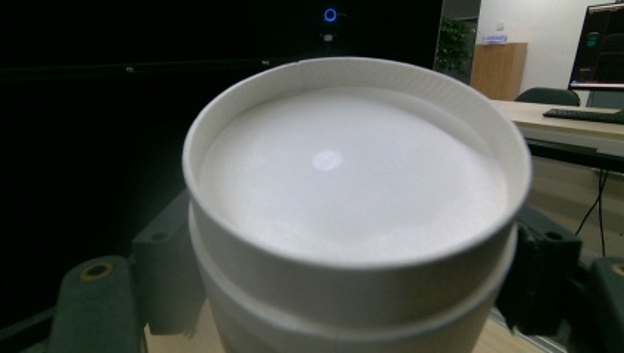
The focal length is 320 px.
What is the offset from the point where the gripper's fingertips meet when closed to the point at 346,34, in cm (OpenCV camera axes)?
(15.3, -65.7, 135.4)

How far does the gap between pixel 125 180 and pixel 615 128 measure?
182.1 centimetres

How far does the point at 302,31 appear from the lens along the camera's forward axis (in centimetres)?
139.2

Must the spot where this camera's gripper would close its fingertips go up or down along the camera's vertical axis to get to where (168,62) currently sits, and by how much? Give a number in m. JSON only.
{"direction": "up", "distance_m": 0.408}

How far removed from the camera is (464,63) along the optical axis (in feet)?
13.352

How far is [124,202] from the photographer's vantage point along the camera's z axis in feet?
3.708

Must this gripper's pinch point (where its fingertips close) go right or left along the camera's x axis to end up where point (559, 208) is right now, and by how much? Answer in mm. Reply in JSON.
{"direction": "right", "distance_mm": 1047}

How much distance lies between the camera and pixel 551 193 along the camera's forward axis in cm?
136.0

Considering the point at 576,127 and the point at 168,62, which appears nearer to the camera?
the point at 168,62

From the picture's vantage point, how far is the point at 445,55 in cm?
412.9

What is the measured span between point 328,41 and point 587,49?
110.0 cm

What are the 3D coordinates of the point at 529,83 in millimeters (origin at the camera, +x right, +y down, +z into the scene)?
(2466, -1055, 3597)

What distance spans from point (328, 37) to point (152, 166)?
0.950m

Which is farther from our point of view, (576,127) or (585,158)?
(576,127)

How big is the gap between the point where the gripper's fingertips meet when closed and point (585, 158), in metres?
1.148

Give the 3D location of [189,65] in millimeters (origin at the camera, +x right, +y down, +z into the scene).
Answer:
(-439, -397, 1143)

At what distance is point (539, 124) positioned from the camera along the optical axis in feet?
4.256

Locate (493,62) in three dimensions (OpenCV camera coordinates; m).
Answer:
(2.117, -1.321, 3.691)

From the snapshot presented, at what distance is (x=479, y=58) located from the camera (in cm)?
381.9

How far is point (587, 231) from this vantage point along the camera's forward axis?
129.8 centimetres

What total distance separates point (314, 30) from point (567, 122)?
3.779ft

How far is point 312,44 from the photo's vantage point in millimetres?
1442

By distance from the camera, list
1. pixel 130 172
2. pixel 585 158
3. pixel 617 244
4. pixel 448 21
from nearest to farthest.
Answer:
pixel 585 158
pixel 130 172
pixel 617 244
pixel 448 21

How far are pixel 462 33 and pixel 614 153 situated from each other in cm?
361.7

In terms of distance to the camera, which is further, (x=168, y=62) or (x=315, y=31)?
(x=315, y=31)

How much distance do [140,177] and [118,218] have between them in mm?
166

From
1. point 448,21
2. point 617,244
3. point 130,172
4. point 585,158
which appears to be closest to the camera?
point 585,158
